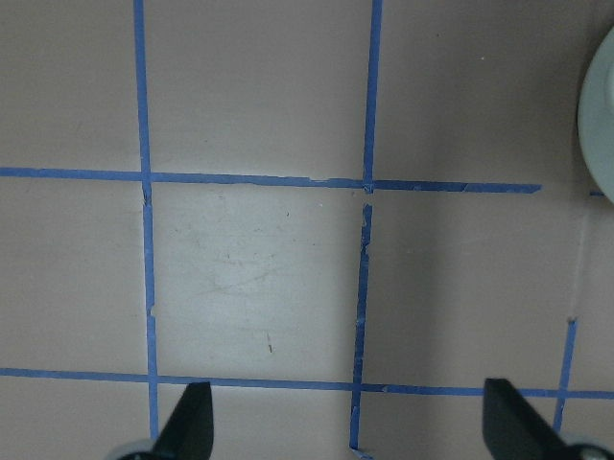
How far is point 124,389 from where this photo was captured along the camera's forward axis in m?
0.525

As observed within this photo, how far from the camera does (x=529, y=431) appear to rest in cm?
11.4

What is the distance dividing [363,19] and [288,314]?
0.320m

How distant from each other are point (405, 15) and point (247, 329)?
370 mm

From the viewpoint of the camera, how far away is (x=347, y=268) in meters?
0.491

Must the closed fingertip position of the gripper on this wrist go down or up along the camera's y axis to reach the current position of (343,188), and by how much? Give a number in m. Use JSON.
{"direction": "up", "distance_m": 0.104}

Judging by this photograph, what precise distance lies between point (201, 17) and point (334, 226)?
0.822 feet

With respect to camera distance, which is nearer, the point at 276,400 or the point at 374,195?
the point at 374,195

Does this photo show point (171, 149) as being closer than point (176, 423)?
No

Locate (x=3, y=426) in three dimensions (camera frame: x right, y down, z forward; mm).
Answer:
(-372, 238, 537)

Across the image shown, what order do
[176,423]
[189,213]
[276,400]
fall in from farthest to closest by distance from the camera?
1. [276,400]
2. [189,213]
3. [176,423]

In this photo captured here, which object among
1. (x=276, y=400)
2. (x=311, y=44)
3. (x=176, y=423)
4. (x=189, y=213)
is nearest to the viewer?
(x=176, y=423)

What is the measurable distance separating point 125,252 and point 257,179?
16.9 cm

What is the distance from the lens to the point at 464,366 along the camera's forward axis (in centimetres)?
51.1

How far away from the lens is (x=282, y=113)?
0.460 metres

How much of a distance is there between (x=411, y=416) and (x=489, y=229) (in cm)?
23.7

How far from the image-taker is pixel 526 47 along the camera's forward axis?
1.451 ft

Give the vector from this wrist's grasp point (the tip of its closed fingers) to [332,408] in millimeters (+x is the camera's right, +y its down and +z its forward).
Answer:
(15, 151, 364)

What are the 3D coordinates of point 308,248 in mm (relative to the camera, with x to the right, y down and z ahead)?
(-1, 19, 487)

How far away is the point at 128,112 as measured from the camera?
0.462 metres

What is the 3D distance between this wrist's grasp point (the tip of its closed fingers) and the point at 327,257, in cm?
33.0

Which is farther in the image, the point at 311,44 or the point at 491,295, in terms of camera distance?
the point at 491,295

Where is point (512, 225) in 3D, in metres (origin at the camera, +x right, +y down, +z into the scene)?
(0.218, -0.007, 0.478)

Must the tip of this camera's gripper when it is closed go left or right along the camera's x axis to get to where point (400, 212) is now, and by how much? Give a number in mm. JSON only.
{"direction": "right", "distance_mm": 85}

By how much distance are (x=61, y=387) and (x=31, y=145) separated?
28.2 centimetres

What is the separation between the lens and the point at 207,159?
18.51 inches

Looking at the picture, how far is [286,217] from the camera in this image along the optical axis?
0.481m
